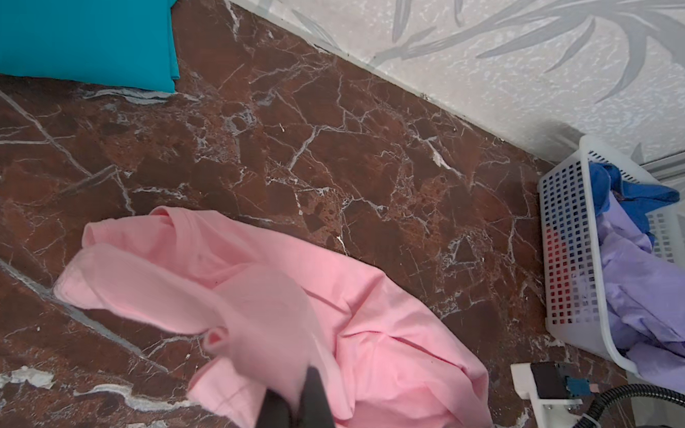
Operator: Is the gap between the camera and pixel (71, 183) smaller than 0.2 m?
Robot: no
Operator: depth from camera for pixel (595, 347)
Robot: about 561 mm
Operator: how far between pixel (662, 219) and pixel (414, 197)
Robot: about 535 mm
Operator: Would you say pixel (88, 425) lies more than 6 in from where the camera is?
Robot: yes
